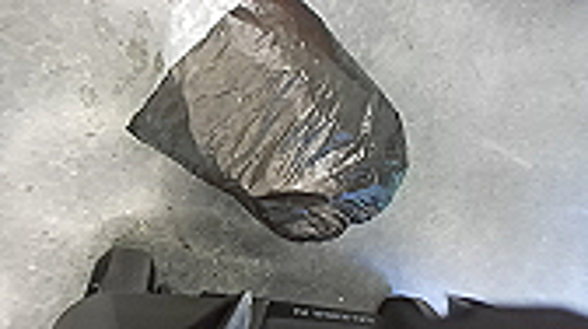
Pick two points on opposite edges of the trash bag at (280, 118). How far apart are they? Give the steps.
Actual size ≈ 29.7 cm
Edge pixels: (194, 51), (387, 202)
Apparent size = √((387 − 194)² + (202 − 51)²) = 245 px
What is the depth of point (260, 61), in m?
0.325
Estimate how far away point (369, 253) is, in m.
0.711
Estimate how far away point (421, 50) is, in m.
0.716
